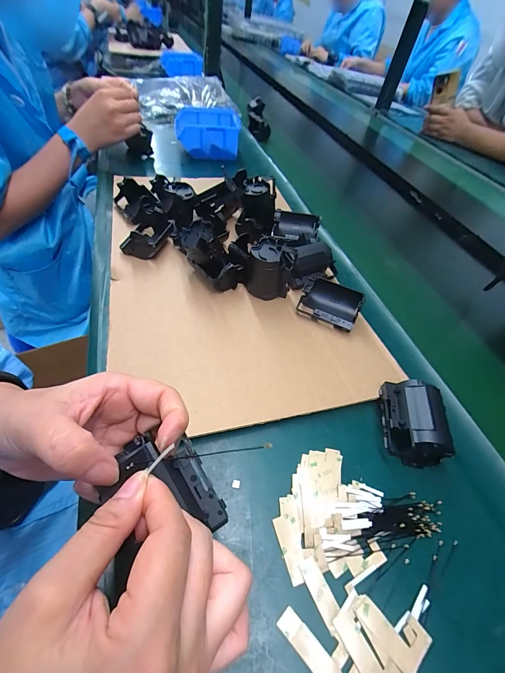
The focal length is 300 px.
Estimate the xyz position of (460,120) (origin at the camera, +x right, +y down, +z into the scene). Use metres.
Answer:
(0.668, -0.697, 0.977)

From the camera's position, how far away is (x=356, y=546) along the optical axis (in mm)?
229

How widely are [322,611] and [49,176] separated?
0.742 m

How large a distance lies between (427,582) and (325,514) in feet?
0.274

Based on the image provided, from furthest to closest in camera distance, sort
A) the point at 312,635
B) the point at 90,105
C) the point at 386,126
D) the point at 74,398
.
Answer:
1. the point at 386,126
2. the point at 90,105
3. the point at 312,635
4. the point at 74,398

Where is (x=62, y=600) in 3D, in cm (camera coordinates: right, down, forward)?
(-6.7, 9.3, 10.6)

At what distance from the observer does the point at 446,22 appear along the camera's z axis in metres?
1.486

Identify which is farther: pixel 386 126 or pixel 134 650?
pixel 386 126

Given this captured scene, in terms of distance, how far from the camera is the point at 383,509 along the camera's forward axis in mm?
244

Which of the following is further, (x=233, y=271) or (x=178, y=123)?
(x=178, y=123)

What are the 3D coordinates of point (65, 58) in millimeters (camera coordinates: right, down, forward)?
(-682, -1013, 1106)

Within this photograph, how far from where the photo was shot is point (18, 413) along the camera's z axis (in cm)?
15.7

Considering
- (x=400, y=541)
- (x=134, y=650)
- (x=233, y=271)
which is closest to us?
(x=134, y=650)

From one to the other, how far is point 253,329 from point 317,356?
80mm

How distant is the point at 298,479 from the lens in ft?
0.827

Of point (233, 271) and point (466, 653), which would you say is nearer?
point (466, 653)

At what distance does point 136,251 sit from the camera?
0.406m

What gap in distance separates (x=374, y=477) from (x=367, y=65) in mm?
2312

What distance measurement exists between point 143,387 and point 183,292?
22.0 centimetres

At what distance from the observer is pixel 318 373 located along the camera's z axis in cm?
31.7

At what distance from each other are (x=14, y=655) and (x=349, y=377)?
0.941 ft

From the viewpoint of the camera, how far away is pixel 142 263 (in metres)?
0.412

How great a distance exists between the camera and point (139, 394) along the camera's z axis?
18.5 cm
